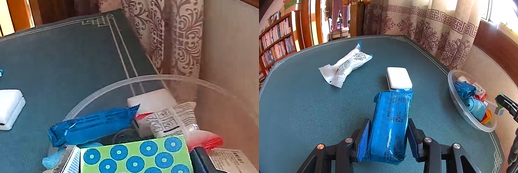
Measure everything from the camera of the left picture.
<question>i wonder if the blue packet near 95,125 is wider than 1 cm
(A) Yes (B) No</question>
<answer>A</answer>
